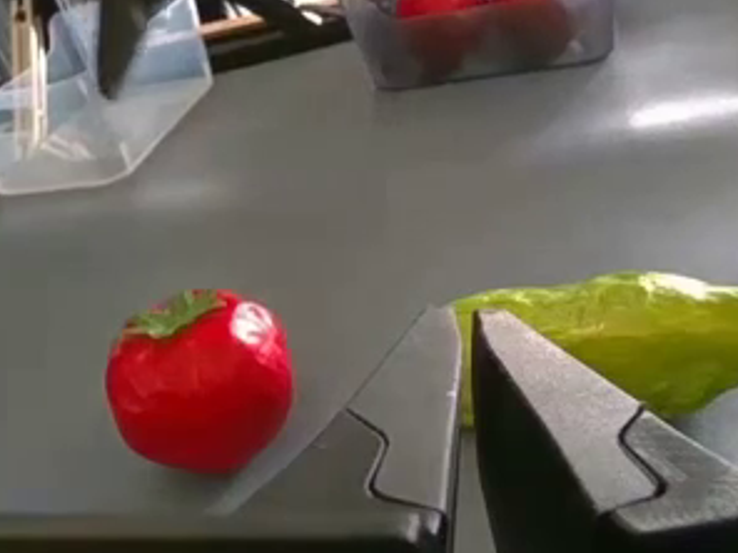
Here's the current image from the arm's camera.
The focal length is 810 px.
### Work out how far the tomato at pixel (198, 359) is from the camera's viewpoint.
Depth: 28.3 cm.

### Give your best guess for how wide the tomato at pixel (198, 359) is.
My estimate is 6.6 cm.

